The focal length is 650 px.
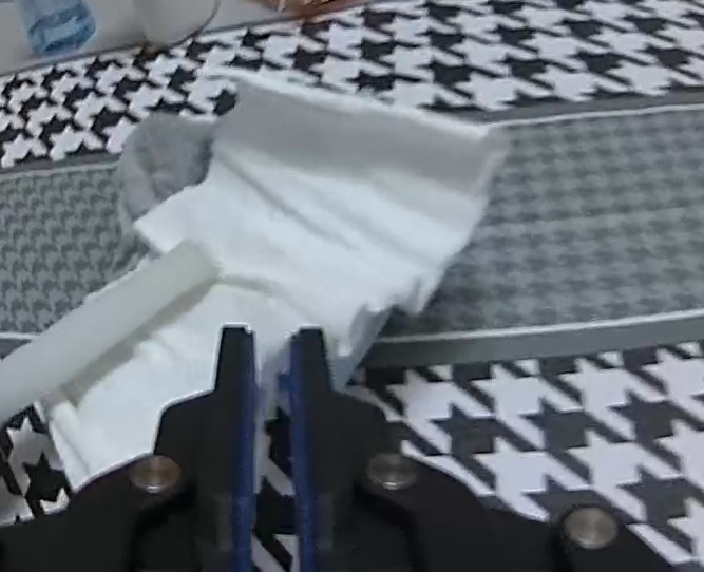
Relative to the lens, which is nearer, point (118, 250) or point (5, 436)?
point (5, 436)

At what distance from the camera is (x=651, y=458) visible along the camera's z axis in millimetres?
151

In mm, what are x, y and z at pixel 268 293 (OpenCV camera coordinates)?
(-22, 2, 173)

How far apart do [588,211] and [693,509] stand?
0.359ft

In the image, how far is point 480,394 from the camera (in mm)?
175

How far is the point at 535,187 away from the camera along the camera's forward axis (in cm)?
22.5

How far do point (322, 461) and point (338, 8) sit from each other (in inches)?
12.79

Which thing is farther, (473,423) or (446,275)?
(446,275)

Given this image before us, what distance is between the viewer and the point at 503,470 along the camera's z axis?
15.9 cm

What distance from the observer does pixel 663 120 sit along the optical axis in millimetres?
236

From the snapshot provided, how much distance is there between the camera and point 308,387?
0.347 feet

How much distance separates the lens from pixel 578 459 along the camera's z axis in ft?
0.513

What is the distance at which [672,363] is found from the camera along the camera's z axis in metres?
0.167

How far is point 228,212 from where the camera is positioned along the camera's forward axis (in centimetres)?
19.5

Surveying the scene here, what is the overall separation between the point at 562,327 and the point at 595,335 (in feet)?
0.034

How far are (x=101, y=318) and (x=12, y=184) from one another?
0.173 meters

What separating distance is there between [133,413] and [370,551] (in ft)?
0.332

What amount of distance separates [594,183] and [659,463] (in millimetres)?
109

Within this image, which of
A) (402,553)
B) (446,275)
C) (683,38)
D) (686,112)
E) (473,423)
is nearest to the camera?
(402,553)

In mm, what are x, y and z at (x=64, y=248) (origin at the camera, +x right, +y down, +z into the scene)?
(-119, -13, 251)

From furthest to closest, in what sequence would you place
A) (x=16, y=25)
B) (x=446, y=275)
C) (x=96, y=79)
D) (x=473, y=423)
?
(x=16, y=25), (x=96, y=79), (x=446, y=275), (x=473, y=423)

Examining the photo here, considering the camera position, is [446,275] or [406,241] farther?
[446,275]

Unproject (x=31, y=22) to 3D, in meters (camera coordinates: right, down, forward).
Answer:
(-0.225, -0.181, 0.387)
